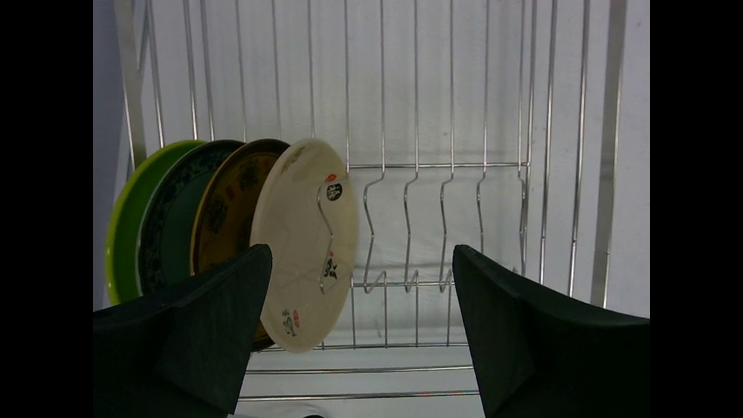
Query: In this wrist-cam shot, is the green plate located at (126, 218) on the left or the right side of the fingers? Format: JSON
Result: {"estimate": "left"}
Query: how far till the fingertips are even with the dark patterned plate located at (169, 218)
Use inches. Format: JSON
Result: {"estimate_in": 1.5}
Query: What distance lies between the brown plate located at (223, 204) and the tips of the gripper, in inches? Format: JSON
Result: {"estimate_in": 3.9}
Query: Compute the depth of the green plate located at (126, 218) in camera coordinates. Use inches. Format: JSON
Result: {"estimate_in": 6.6}
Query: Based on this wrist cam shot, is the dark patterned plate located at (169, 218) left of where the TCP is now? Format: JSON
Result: {"estimate": true}
